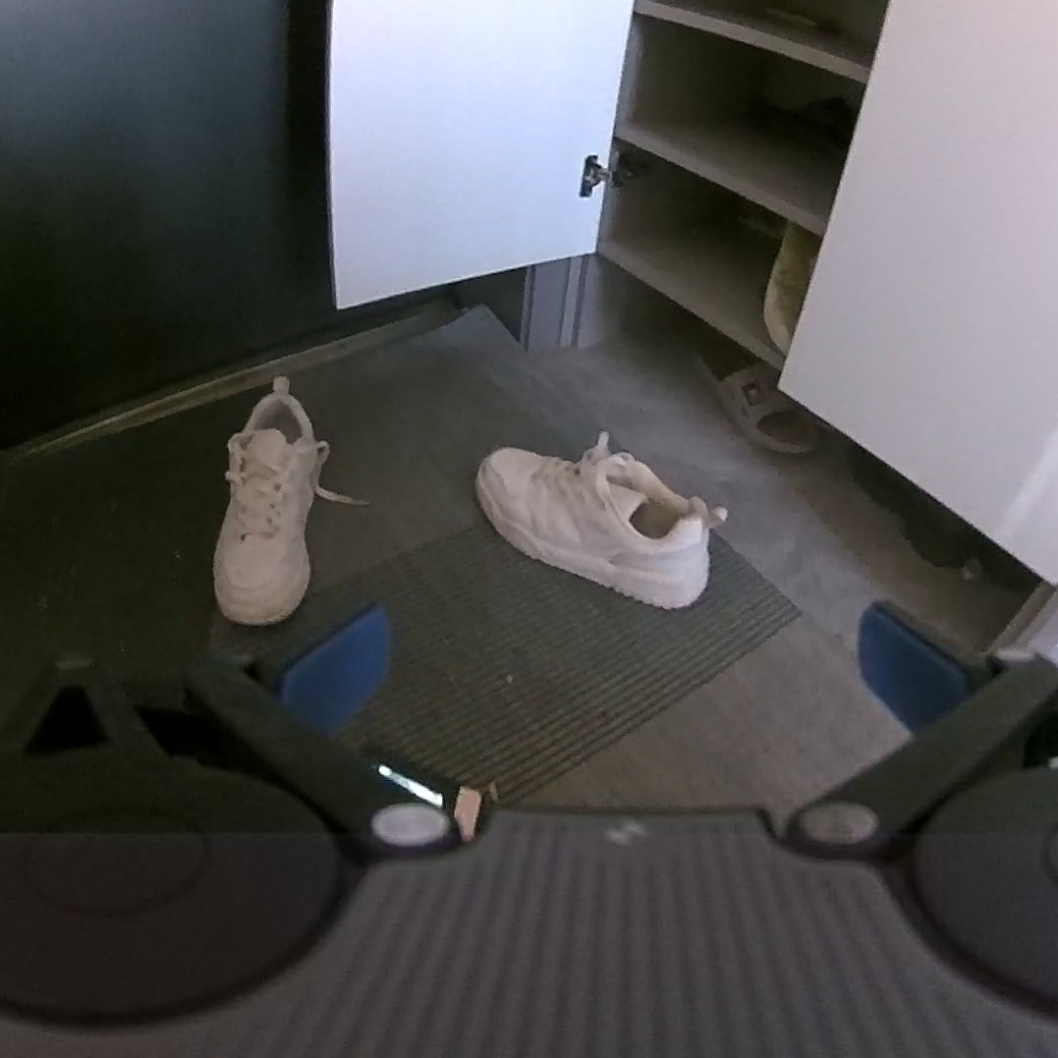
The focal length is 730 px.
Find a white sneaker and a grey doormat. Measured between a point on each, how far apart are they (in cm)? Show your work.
White sneaker: pixel (599, 517), depth ≈ 74.7 cm
Grey doormat: pixel (524, 668), depth ≈ 69.5 cm
Difference in the image plane ≈ 16.4 cm
Depth difference = 74.7 − 69.5 = 5.2 cm
Distance = √(difference in the image plane² + depth difference²) = √(16.4² + 5.2²) = 17.2 cm
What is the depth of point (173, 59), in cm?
66.1
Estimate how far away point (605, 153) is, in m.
0.931
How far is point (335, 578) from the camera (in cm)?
73.6
